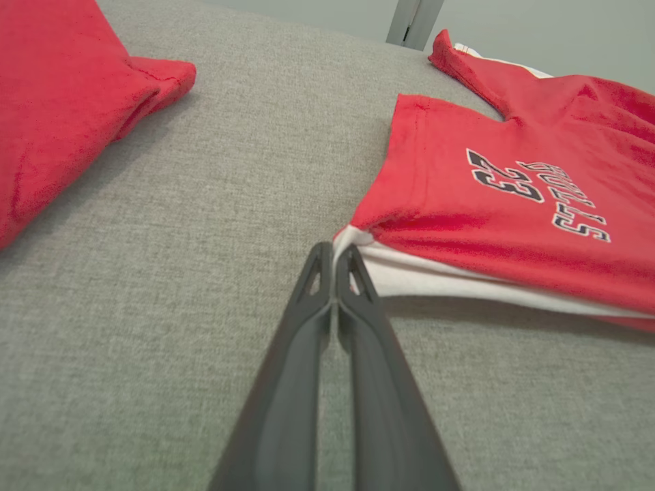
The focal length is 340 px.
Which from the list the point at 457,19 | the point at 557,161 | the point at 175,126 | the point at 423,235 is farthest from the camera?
the point at 457,19

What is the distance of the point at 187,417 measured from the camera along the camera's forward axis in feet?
0.31

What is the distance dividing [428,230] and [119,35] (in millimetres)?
228

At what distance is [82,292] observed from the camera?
0.11 meters

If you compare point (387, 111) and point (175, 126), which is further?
point (387, 111)

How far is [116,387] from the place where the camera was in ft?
0.31

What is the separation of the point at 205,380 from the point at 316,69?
20.9 centimetres

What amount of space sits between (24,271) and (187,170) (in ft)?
0.23

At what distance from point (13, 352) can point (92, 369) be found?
0.076 feet

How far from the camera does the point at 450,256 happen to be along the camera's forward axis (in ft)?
0.41

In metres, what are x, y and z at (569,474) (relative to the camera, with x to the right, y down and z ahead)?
(0.082, 0.078, 0.110)

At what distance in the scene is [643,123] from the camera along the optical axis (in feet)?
0.80

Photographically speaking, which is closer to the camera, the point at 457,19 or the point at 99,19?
the point at 99,19

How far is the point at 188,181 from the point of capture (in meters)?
0.14

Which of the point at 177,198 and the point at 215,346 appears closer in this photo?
the point at 215,346

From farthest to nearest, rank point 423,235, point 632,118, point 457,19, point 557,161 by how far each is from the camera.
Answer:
point 457,19 > point 632,118 > point 557,161 > point 423,235

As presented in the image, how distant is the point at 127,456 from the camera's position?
8.7 centimetres

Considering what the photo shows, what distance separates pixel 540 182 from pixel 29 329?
0.22 metres

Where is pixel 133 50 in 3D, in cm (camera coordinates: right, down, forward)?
(-11.7, -11.8, 19.2)

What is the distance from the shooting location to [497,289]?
0.13 meters

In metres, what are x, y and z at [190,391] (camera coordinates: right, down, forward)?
(-0.040, 0.043, 0.098)

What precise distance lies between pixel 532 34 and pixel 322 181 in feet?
2.17

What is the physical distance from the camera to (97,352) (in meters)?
0.10
